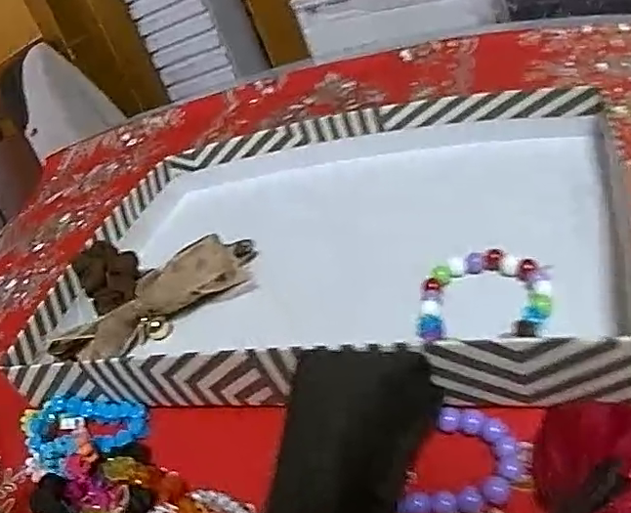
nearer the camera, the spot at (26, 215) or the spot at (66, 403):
the spot at (66, 403)
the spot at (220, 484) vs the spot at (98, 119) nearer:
the spot at (220, 484)
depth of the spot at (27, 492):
27.3 cm
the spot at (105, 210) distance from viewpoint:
55.4 cm
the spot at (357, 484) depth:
16.9 cm
